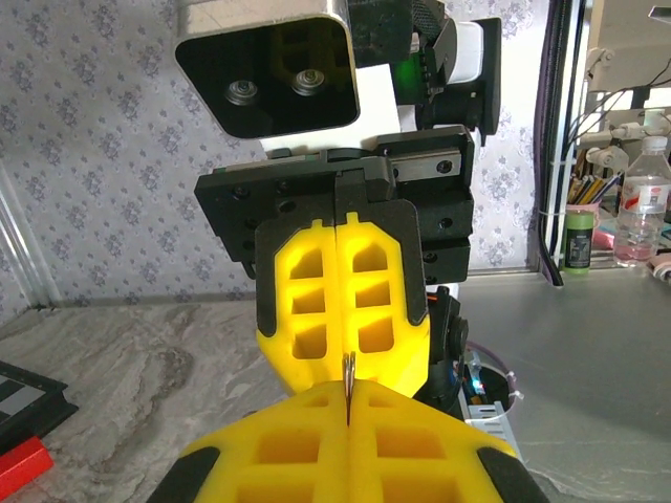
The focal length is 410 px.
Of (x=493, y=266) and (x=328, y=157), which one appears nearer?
(x=328, y=157)

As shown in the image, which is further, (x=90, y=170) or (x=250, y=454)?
(x=90, y=170)

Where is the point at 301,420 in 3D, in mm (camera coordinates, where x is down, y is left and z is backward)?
(30, 7, -73)

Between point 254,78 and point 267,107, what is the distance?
0.42 inches

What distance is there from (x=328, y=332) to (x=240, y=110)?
2.61 inches

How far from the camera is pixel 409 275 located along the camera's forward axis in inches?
4.71

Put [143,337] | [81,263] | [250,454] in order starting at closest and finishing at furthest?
1. [250,454]
2. [143,337]
3. [81,263]

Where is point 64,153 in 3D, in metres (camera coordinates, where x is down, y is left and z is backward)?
(-0.184, 0.513, -0.756)

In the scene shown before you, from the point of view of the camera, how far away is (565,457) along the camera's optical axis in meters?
0.41

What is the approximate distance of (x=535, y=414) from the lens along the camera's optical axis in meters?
0.47

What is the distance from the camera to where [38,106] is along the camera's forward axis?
72.3 centimetres

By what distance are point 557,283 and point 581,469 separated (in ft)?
1.22

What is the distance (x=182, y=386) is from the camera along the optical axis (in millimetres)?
565

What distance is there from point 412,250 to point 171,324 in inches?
26.89

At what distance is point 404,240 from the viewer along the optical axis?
0.12 m

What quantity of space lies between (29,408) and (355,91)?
0.59 meters

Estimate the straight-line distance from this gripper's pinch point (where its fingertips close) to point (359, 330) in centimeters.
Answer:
2.7

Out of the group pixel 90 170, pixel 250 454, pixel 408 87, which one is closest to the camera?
pixel 250 454

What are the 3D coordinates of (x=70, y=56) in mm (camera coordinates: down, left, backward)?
(-332, 456, -687)

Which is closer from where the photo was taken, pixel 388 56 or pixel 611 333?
pixel 388 56

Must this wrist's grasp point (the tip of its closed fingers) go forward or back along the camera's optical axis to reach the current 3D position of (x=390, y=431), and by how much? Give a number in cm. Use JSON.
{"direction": "back", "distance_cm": 2.2}

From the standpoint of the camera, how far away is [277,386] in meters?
0.55

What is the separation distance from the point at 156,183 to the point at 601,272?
833mm

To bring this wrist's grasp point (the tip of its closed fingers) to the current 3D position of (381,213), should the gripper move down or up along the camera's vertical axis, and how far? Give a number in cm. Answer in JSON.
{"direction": "up", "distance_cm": 4.7}

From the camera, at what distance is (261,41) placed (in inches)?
3.68

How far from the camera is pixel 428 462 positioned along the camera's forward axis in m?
0.06

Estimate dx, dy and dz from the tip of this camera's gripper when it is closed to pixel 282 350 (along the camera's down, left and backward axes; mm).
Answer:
(-7, 18, -23)
